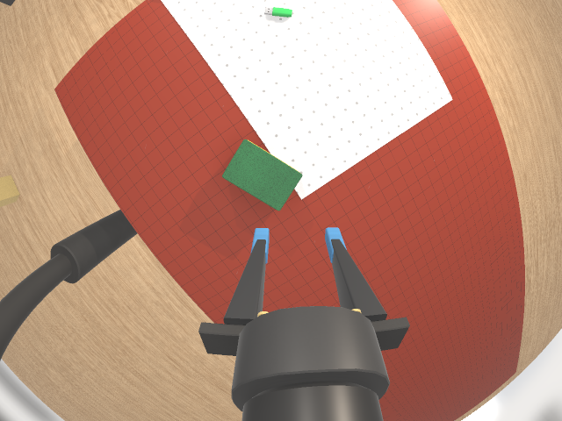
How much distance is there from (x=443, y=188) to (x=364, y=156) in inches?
6.84

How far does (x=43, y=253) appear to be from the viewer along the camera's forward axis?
1.16 metres

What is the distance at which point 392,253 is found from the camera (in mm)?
426

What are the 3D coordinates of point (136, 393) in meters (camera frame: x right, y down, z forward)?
(-1.198, 1.518, 1.496)

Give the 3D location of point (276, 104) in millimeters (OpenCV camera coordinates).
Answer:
(-7, -155, 354)

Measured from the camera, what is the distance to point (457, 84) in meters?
0.35

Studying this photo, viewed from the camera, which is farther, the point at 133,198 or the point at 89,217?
the point at 89,217

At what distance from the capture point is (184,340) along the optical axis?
4.414 feet

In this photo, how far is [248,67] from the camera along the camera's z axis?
336 millimetres

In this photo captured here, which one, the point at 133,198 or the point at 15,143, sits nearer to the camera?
the point at 133,198

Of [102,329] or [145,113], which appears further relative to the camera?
[102,329]

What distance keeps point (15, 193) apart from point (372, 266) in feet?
6.50

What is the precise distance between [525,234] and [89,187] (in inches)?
115.61

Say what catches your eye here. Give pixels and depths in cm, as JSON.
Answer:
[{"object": "plug", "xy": [278, 11], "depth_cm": 30.6}, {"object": "sponge", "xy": [262, 174], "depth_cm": 34.3}]

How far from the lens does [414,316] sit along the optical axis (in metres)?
0.47

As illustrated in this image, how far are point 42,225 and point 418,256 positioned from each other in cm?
189.2

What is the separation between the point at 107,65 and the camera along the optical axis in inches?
12.39

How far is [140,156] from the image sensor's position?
36.0 centimetres
